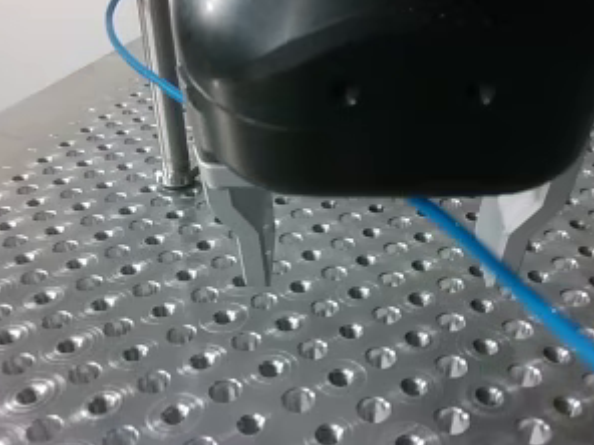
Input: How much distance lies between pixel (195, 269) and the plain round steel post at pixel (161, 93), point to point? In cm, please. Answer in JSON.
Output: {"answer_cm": 8.1}
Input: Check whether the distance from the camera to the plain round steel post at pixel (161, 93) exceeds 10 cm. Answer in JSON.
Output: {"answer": true}
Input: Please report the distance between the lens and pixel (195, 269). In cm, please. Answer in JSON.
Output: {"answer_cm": 21.5}
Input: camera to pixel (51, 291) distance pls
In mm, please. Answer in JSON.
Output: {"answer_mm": 207}
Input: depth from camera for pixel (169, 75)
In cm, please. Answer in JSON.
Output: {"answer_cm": 25.1}
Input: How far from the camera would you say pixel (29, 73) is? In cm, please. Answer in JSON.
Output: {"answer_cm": 134.4}
